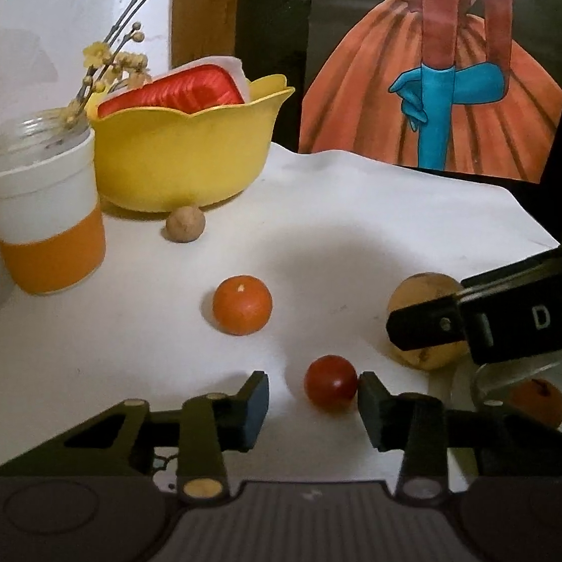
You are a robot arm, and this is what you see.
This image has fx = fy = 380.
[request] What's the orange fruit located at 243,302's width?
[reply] 0.031 m.
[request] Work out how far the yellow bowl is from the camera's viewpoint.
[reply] 0.235 m.
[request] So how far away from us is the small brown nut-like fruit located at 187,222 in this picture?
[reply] 0.254 m.
